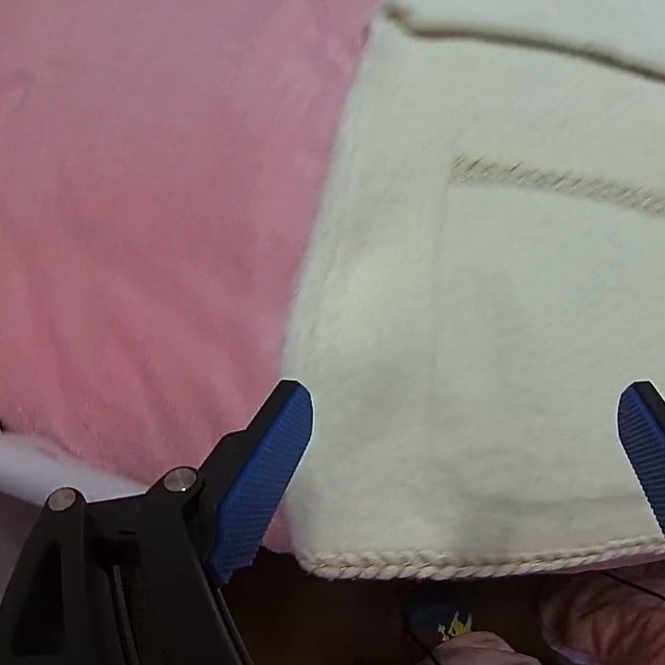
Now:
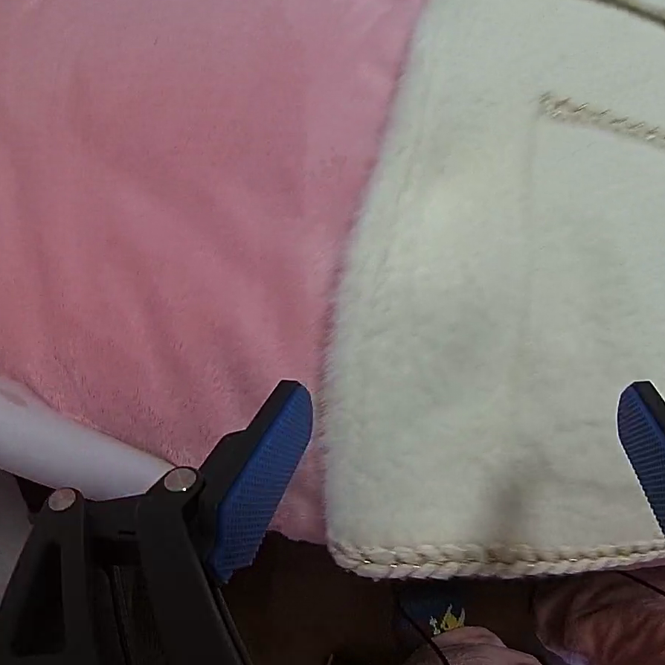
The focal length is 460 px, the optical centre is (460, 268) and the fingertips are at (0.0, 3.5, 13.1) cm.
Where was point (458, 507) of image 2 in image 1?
[392, 520]
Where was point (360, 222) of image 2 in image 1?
[295, 299]
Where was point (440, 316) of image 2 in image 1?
[359, 373]
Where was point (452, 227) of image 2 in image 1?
[371, 295]
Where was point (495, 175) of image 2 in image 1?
[408, 244]
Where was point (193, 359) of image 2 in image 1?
[180, 413]
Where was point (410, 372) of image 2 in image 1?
[339, 418]
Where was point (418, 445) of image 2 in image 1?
[351, 473]
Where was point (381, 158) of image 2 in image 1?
[311, 239]
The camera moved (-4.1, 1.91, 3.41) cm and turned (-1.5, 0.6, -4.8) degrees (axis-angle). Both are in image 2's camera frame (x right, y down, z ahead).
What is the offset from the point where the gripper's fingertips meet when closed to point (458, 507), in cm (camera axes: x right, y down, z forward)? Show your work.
Same point in image 1: (392, 520)
Lens distortion: too large to triangulate
Depth ≈ 14.2 cm
Right of the camera ≈ -0.1 cm
Down from the camera ≈ 8.2 cm
From the fingertips = (right, down, depth) - fingertips = (-0.1, 8.2, 14.2) - (0.0, 3.5, 13.1) = (-0.1, 4.7, 1.1) cm
If I closed now, would that point be between the fingertips? no
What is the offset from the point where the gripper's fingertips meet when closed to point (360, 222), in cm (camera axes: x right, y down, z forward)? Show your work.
Same point in image 1: (295, 299)
Lens distortion: too large to triangulate
Depth ≈ 16.1 cm
Right of the camera = (x - centre x) * depth / focal length = (360 - 460) * 16.1 / 460 = -3.5 cm
Down from the camera = (y - centre y) * depth / focal length = (222 - 268) * 16.1 / 460 = -1.6 cm
From the fingertips = (right, down, depth) - fingertips = (-3.5, -1.6, 16.1) - (0.0, 3.5, 13.1) = (-3.5, -5.1, 3.0) cm
If I closed now, would that point be between the fingertips? no
